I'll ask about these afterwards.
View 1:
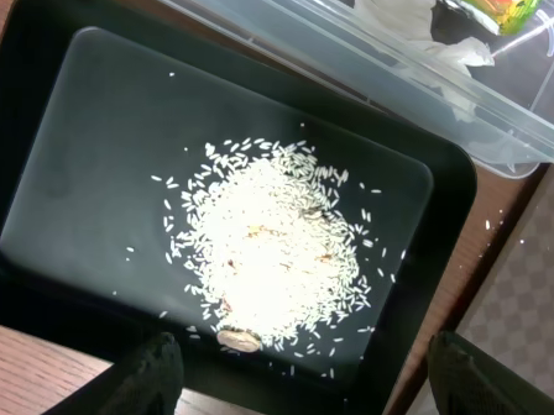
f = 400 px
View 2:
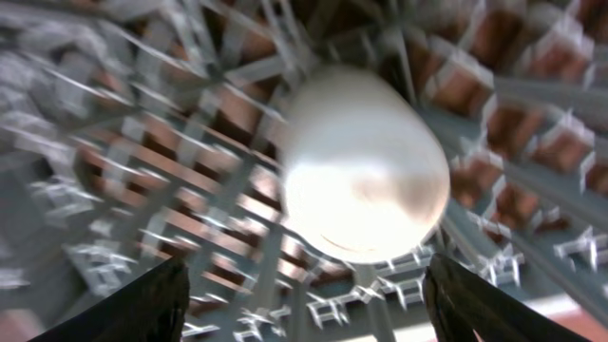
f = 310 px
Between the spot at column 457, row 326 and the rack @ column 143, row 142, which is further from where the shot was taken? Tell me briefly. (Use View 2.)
The rack @ column 143, row 142 is the more distant one.
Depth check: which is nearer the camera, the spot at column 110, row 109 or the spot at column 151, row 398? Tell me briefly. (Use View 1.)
The spot at column 151, row 398, by the look of it.
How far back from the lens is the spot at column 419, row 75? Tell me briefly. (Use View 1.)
It's about 0.173 meters away.
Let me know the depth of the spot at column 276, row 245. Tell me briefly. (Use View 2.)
0.202 meters from the camera.
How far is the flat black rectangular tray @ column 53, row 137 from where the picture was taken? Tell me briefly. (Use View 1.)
Looks like 0.259 meters.
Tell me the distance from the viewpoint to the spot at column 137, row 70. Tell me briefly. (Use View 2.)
Its depth is about 0.183 meters.
